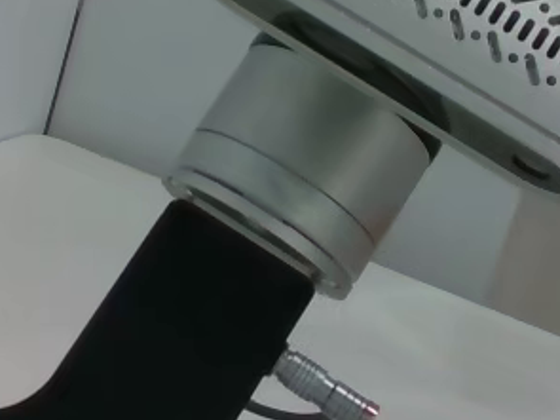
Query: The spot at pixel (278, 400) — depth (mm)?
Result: about 628 millimetres
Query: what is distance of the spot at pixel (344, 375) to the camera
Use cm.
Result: about 68 centimetres
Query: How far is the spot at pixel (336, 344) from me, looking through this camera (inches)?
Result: about 28 inches
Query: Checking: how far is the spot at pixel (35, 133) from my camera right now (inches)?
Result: about 37 inches
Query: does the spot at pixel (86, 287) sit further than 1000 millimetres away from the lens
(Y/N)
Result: N
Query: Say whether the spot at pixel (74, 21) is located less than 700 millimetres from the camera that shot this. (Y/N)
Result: N
